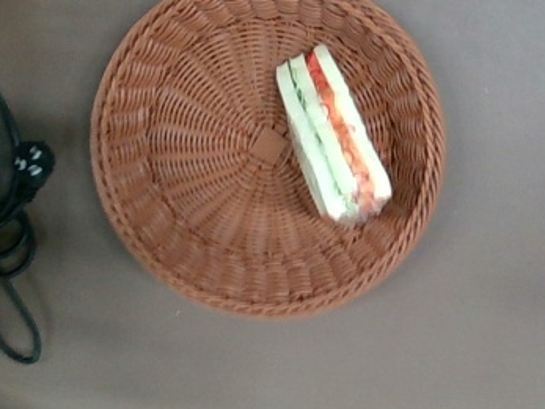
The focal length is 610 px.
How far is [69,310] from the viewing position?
0.61m

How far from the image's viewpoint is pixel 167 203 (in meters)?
0.56

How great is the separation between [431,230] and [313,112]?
6.91 inches

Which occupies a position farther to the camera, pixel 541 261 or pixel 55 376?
pixel 55 376

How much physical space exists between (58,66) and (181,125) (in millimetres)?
121

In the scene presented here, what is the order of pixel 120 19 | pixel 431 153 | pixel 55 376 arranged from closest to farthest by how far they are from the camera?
pixel 431 153
pixel 120 19
pixel 55 376

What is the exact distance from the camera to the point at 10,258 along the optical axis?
0.59m

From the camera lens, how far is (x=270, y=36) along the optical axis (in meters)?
0.51

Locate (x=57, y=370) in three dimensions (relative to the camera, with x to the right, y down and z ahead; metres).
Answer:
(-0.218, 0.169, 0.624)

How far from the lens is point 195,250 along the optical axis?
55.3 cm

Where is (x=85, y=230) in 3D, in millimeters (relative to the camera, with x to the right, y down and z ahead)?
(-177, 25, 583)

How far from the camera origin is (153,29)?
19.05 inches

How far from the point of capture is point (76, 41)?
53.8cm

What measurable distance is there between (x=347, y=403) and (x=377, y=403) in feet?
0.10

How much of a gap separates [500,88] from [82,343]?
466mm

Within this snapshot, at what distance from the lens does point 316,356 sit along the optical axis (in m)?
0.60

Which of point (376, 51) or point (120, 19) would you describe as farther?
point (120, 19)

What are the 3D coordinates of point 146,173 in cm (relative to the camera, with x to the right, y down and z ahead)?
(-11.1, -2.7, 54.4)

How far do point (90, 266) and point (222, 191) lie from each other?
6.13 inches

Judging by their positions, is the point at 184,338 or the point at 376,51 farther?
the point at 184,338

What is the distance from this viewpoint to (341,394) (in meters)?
0.61

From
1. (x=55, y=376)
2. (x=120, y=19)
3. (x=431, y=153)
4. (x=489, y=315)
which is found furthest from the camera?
(x=55, y=376)

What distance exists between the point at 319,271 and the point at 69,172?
0.25 meters
